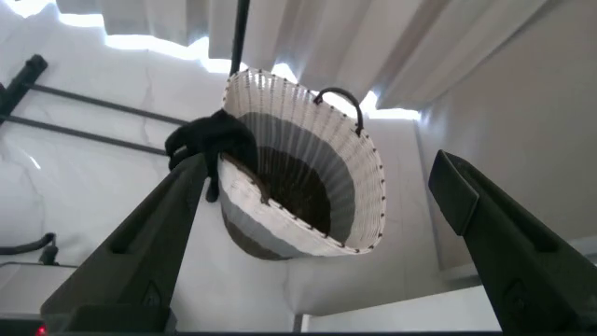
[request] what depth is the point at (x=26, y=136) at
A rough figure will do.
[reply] 97 centimetres.
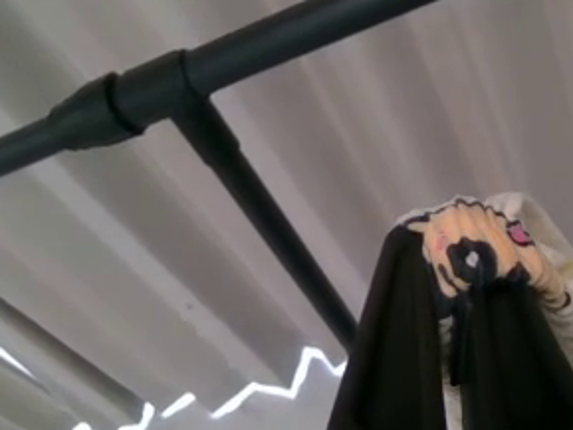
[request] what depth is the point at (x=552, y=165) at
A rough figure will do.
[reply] 108 centimetres.
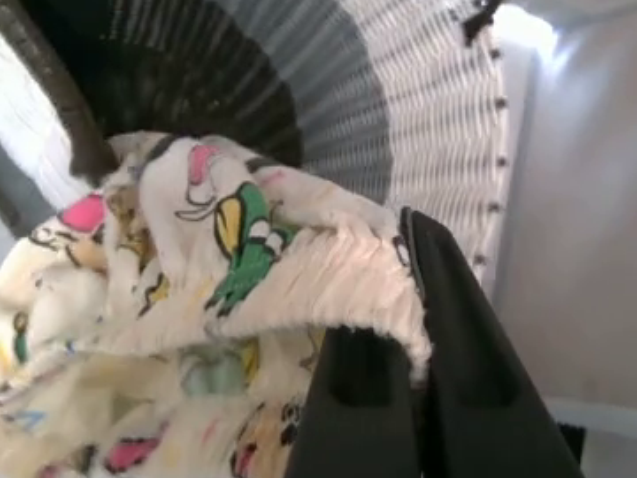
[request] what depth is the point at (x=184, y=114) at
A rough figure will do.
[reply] 64 centimetres.
